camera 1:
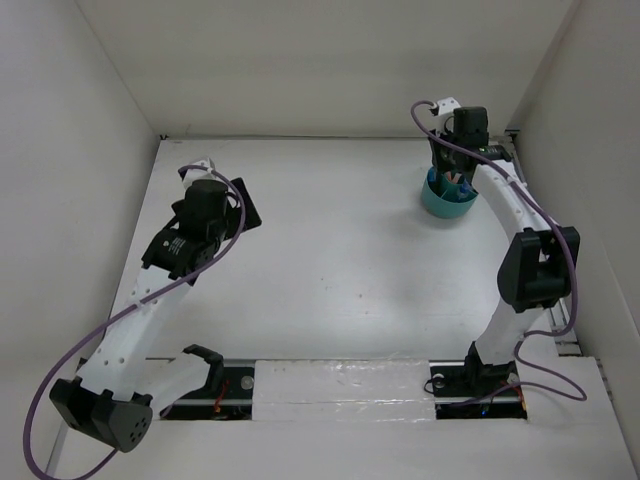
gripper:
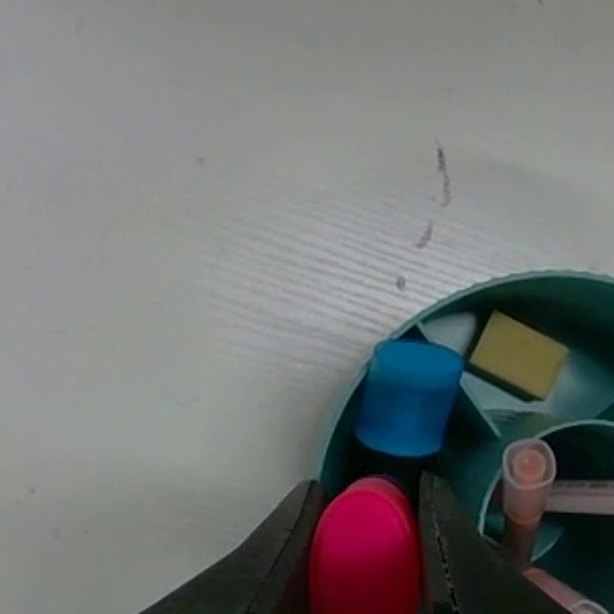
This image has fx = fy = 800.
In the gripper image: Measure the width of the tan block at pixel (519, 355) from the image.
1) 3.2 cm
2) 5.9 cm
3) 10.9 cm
1)
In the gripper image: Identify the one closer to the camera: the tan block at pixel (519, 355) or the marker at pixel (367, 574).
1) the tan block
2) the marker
2)
